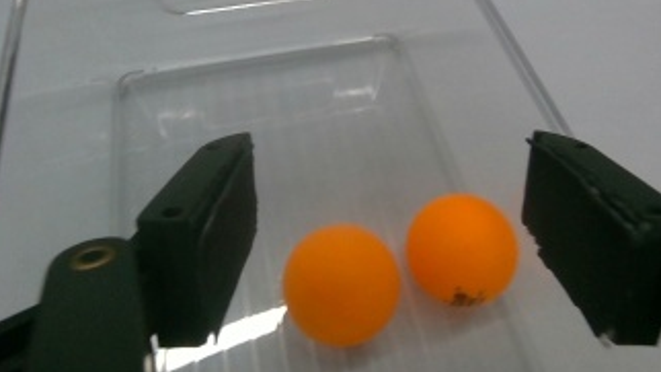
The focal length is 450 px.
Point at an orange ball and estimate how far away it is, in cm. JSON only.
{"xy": [462, 249], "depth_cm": 15.0}
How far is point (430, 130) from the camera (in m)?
0.224
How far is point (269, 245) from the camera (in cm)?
19.0
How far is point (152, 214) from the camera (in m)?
0.070
